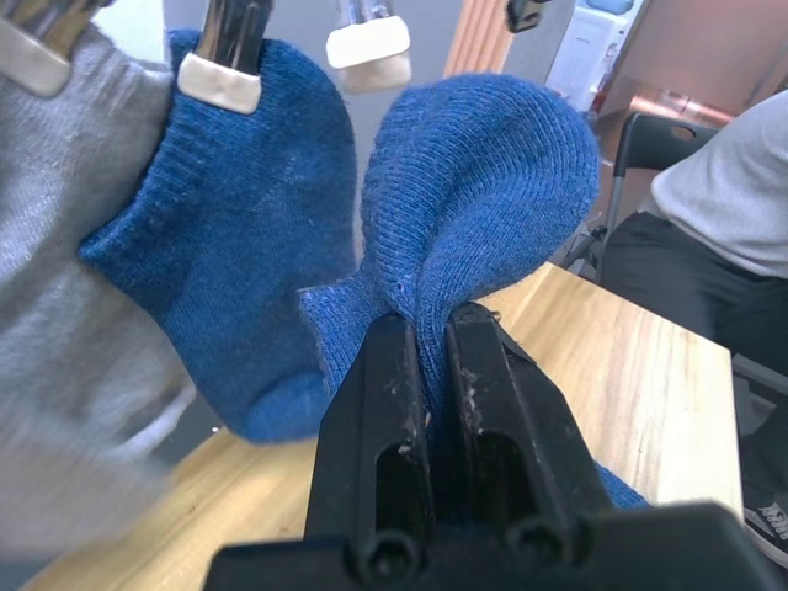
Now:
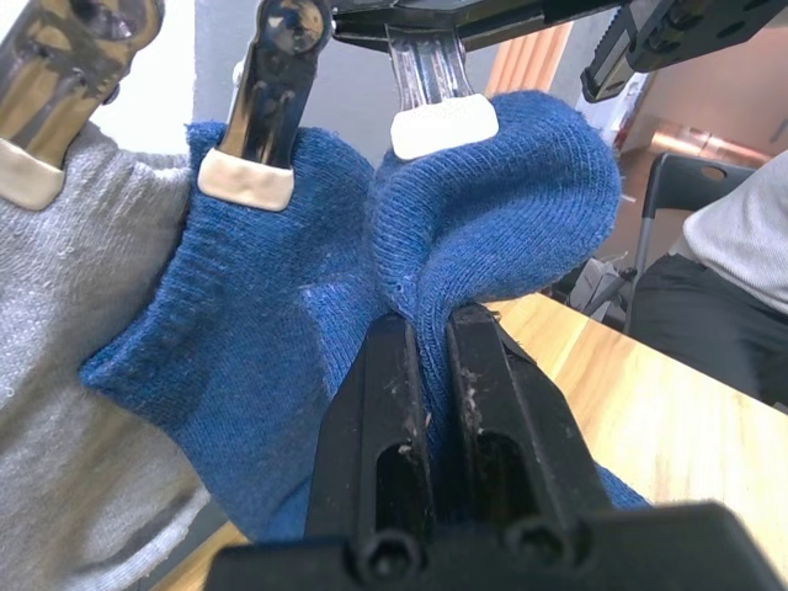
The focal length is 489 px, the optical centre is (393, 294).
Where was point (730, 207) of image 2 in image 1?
[696, 165]
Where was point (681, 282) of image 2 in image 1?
[648, 238]
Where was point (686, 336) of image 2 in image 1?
[650, 289]
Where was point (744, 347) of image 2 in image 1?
[703, 299]
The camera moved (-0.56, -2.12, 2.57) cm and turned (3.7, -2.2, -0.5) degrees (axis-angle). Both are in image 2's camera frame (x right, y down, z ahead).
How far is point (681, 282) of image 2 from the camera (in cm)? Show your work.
Match in image 1: (648, 238)
Lens distortion: small
With the camera's turn undone = (648, 238) rotated by (-3.7, 2.2, 0.5) degrees = (671, 271)
Shift in y = 271 - 282 = -11 px
Pixels from centre = 271 - 294 = -23 px
Depth = (focal length · move down - pixels from centre · move ahead) / shift = (489 · (-2.12) - (-23) · 2.57) / (-11) = (-1036.68 - (-59.11)) / (-11) = -977.57 / (-11) = 88.9 cm
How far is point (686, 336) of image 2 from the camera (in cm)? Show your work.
Match in image 1: (650, 289)
Lens distortion: small
With the camera's turn undone = (650, 289) rotated by (-3.7, 2.2, 0.5) degrees = (675, 323)
Shift in y = 323 - 336 = -13 px
Pixels from centre = 323 - 294 = 29 px
Depth = (focal length · move down - pixels from centre · move ahead) / shift = (489 · (-2.12) - 29 · 2.57) / (-13) = (-1036.68 - 74.53) / (-13) = -1111.21 / (-13) = 85.5 cm
